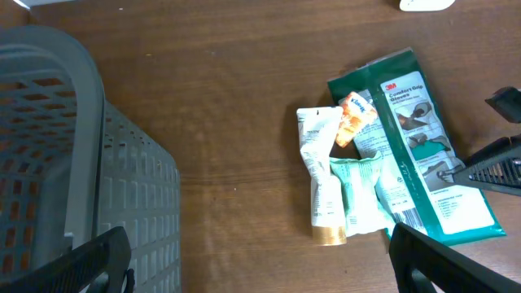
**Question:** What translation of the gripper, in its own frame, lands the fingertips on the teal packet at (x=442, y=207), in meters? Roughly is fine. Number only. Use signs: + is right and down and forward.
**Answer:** [0.27, 0.18, 0.24]

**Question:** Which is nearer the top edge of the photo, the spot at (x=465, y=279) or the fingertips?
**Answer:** the fingertips

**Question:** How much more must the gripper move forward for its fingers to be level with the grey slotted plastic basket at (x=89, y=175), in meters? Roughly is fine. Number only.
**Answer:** 0.07

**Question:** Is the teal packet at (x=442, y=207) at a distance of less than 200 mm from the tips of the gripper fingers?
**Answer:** no

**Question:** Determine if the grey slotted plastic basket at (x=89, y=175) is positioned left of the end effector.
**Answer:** yes

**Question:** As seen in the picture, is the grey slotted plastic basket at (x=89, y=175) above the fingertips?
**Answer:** yes

